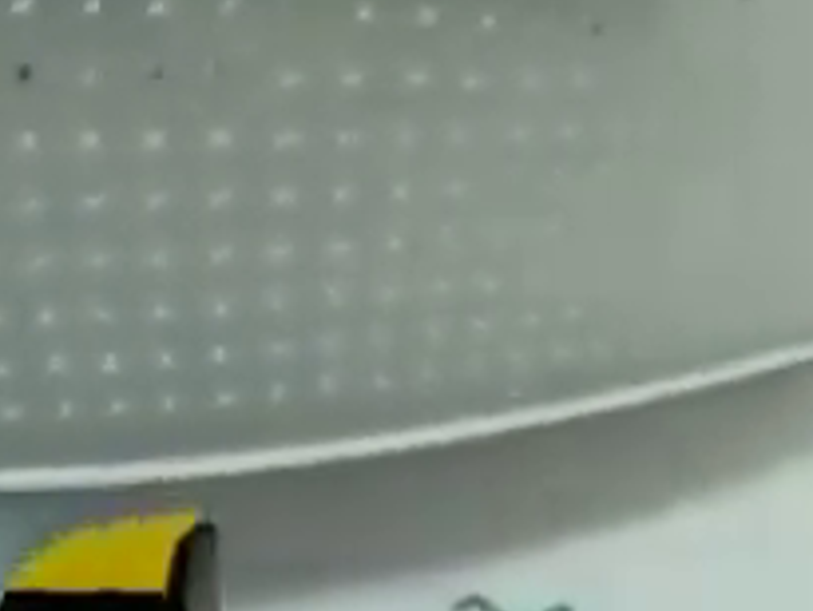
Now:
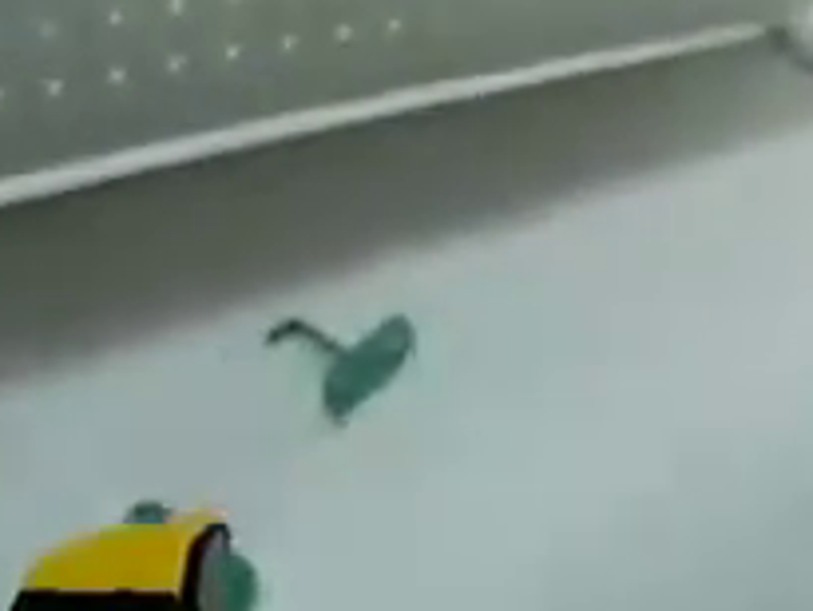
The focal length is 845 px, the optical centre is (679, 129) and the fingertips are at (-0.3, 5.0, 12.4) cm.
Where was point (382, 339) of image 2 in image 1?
out of view
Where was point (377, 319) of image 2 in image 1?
[546, 605]
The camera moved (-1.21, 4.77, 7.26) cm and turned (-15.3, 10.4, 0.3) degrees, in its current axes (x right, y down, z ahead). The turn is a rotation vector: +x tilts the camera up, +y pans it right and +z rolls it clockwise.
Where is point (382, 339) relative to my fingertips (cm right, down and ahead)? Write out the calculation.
In image 1: out of view, so can't triangulate
Depth ≈ 26.4 cm
Right of the camera ≈ -9.9 cm
Down from the camera ≈ 7.0 cm
From the fingertips = (right, down, depth) − fingertips = (-9.9, 7.0, 26.4) − (-0.3, 5.0, 12.4) = (-9.6, 2.0, 14.0) cm
Between the fingers? no
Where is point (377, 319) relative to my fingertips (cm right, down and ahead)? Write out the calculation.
In image 1: (546, 605)
Lens distortion: too large to triangulate
Depth ≈ 29.2 cm
Right of the camera ≈ -11.1 cm
Down from the camera ≈ 7.0 cm
From the fingertips = (right, down, depth) − fingertips = (-11.1, 7.0, 29.2) − (-0.3, 5.0, 12.4) = (-10.8, 2.0, 16.8) cm
Between the fingers? no
